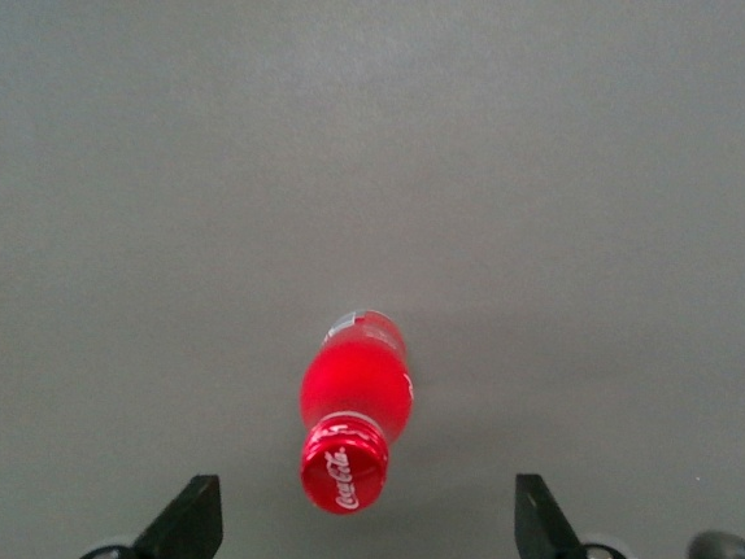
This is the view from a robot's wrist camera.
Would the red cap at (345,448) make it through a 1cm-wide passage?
nope
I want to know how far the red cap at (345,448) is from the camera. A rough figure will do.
~14cm
